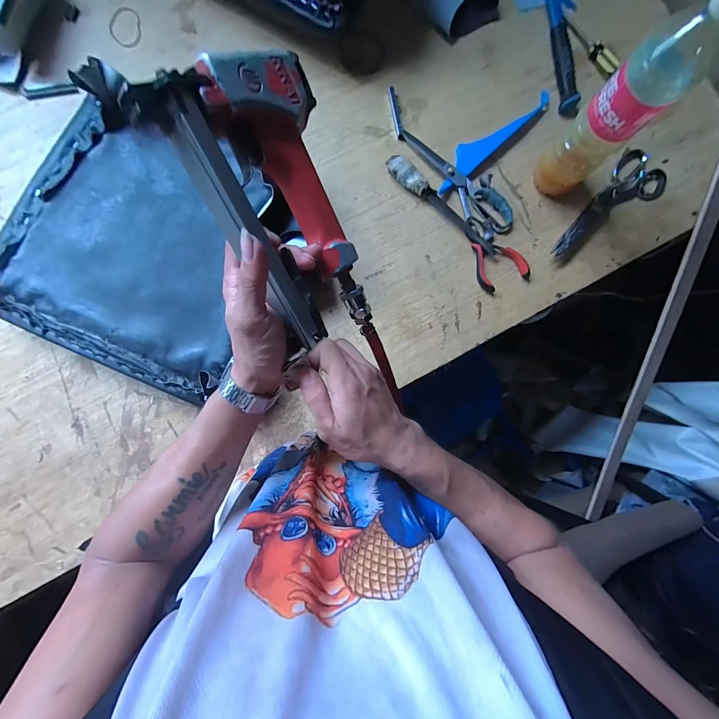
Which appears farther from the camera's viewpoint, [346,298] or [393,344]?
[393,344]

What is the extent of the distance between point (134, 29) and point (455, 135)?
57.5cm

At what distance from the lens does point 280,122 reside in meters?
0.239

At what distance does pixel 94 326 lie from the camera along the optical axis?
46.1 centimetres

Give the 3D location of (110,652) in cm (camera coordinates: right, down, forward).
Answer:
(-15.3, 18.0, 19.4)

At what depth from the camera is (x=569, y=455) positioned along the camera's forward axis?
3.960 feet

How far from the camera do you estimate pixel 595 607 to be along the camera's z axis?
0.223 m

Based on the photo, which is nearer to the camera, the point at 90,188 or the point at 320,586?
the point at 320,586

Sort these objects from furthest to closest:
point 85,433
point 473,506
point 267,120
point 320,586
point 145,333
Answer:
point 85,433 → point 145,333 → point 473,506 → point 267,120 → point 320,586

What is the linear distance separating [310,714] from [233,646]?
0.052 metres

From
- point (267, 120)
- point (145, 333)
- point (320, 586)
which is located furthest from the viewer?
point (145, 333)

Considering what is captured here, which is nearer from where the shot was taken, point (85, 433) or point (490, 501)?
point (490, 501)

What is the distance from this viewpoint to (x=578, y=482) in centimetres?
128.7

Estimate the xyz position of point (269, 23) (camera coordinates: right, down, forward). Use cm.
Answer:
(-15.6, -58.6, 55.2)

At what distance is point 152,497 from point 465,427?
115.1 centimetres

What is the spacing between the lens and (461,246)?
21.10 inches

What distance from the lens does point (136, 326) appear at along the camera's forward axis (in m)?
0.458

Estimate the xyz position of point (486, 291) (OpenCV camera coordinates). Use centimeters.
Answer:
(21.5, -11.5, 53.6)

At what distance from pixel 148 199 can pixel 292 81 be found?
0.339 metres

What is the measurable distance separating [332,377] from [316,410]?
0.029m

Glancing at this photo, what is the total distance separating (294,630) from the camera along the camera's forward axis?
173 millimetres

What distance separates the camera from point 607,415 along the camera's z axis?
3.724 ft

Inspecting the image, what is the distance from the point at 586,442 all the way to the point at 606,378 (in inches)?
9.30
